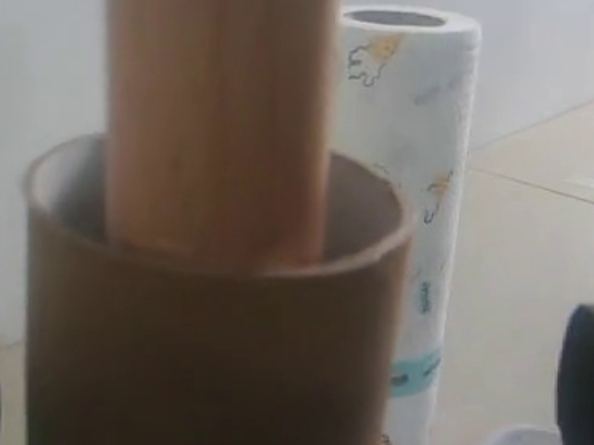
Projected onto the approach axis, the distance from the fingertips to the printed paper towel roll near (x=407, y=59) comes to 0.235 m.
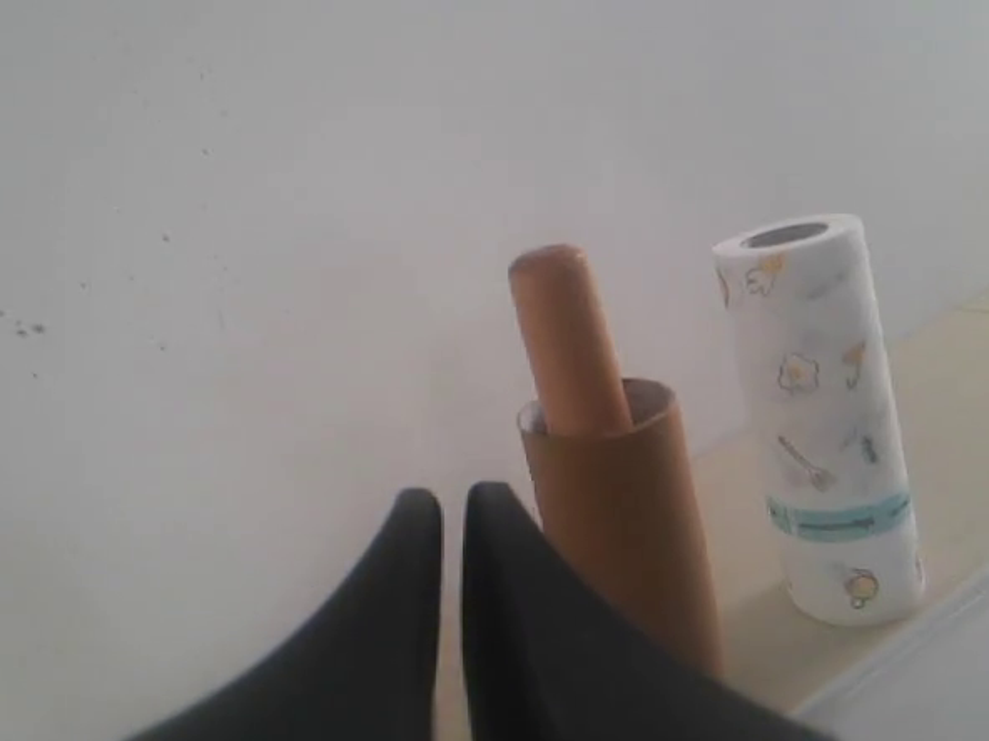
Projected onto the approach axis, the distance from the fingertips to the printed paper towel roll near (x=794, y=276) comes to 0.342 m.
